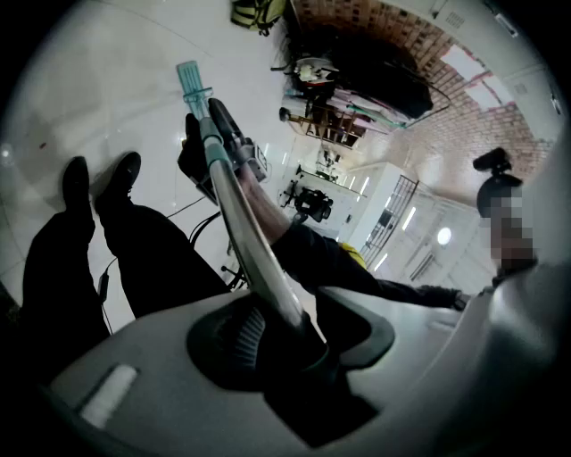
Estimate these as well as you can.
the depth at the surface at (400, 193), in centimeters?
341.0 centimeters
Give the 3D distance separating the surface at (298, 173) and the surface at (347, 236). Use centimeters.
263.7 centimeters
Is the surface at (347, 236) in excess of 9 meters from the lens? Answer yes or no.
no
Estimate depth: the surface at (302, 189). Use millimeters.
2910 millimeters
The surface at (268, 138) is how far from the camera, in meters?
1.329 meters
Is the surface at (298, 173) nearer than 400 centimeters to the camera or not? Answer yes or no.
yes
